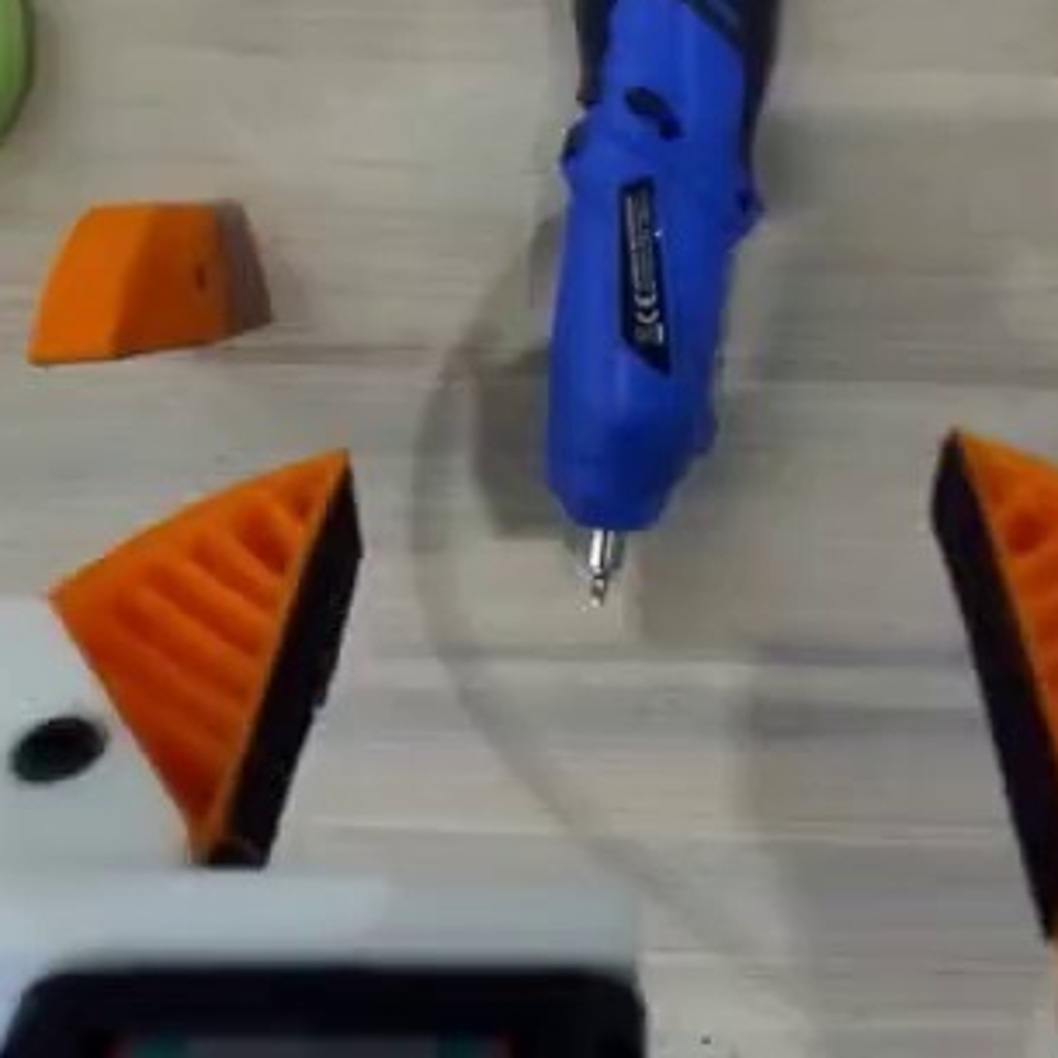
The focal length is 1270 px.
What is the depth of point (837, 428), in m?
0.38
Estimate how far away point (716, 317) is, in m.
0.35
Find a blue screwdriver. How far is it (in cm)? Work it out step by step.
Location: (678, 15)
Edge pixels: (571, 199), (757, 211)
Span in pixels = √((757 - 571)² + (211 - 199)²) = 186 px
Physical span ≈ 5.2 cm
Depth = focal length · physical span / span in pixels = 1270 · 5.2 / 186 = 35.5 cm
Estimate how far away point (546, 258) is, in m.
0.38
